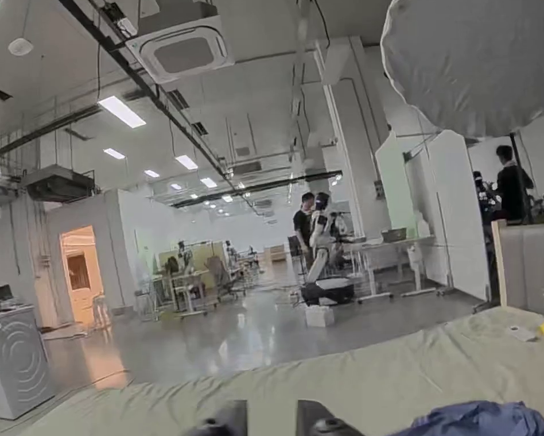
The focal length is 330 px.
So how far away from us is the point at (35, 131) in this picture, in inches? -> About 184 in.
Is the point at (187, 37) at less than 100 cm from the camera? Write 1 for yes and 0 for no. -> 0
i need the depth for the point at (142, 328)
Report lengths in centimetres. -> About 500 cm.
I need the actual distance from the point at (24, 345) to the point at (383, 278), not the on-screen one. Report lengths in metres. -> About 5.10 m.
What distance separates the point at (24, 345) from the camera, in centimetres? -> About 199 cm.
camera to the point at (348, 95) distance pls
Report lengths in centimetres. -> About 633 cm.
